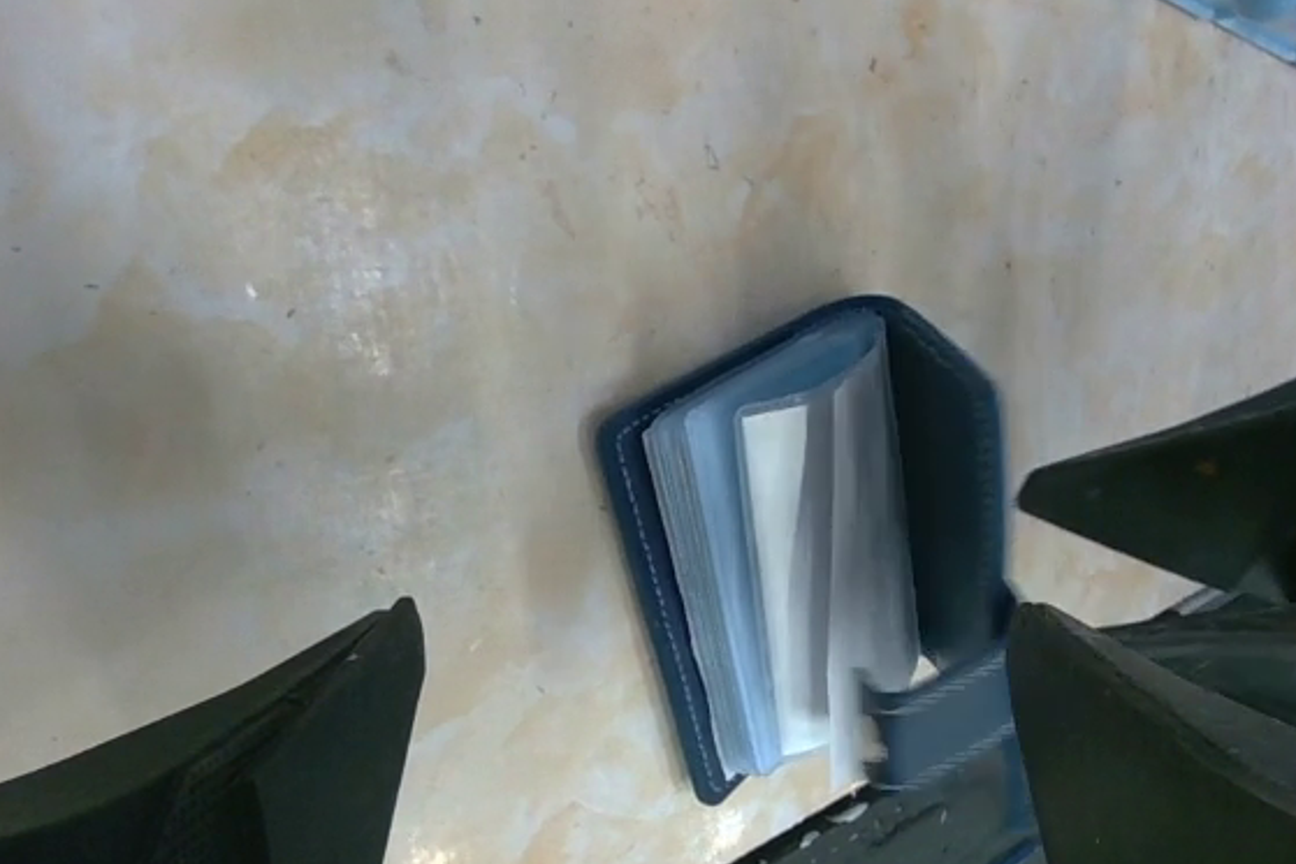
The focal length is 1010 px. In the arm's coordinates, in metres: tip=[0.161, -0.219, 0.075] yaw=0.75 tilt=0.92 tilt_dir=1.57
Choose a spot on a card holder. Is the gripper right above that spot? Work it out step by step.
Card holder: at (951, 482)
Where the gripper would land: (494, 539)
Offset right in the picture ≈ 0.088 m
Offset up in the picture ≈ 0.005 m
Picture right, in the arm's axes = (cos(yaw), sin(yaw)) = (cos(0.75), sin(0.75)) = (0.732, 0.682)
Picture up, in the arm's axes = (-sin(yaw), cos(yaw)) = (-0.682, 0.732)
Move = offset right * picture right + offset up * picture up = 0.088 * (0.732, 0.682) + 0.005 * (-0.682, 0.732) = (0.061, 0.064) m
Target = tip + move = (0.161, -0.219) + (0.061, 0.064) = (0.222, -0.155) m
Distance to move = sqrt(0.061^2 + 0.064^2) = 0.088 m
Lined up (within 0.02 m)? 0.088 >= 0.02, so no
